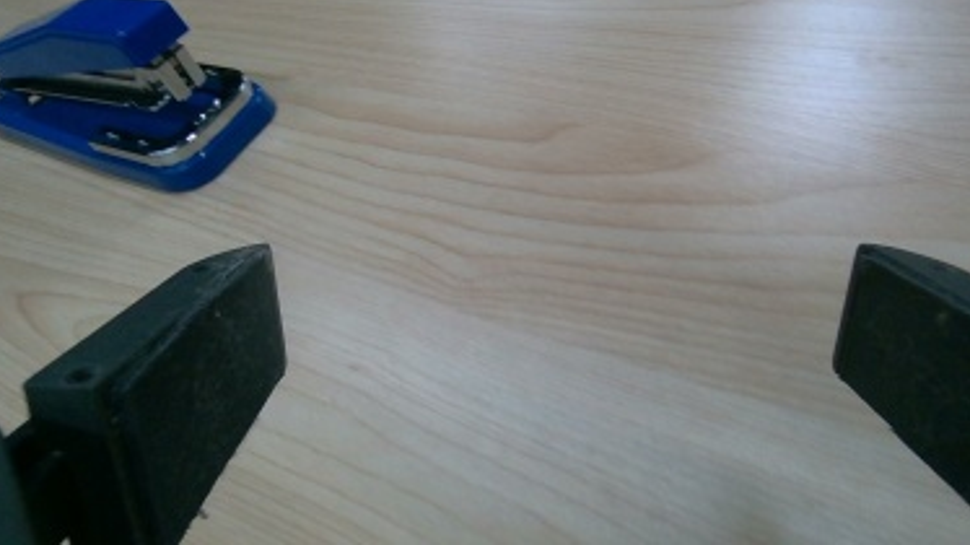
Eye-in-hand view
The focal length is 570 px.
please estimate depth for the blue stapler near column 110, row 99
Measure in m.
0.216m.
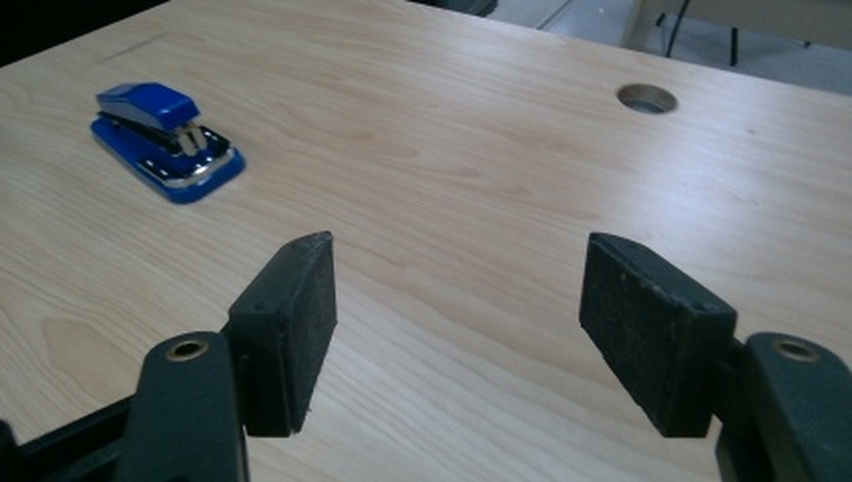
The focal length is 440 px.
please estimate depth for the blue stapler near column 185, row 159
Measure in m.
0.294m.
